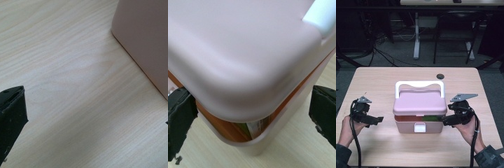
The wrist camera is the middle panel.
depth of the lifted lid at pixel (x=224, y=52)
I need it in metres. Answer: about 0.068 metres
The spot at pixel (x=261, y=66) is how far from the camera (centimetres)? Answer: about 6.6 centimetres
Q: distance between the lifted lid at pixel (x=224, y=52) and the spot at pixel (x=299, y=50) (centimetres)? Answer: about 3.6 centimetres
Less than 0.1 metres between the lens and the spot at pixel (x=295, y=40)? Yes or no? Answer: yes
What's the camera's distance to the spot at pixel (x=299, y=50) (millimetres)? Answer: about 75 millimetres
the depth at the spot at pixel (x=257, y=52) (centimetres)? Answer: about 7.0 centimetres
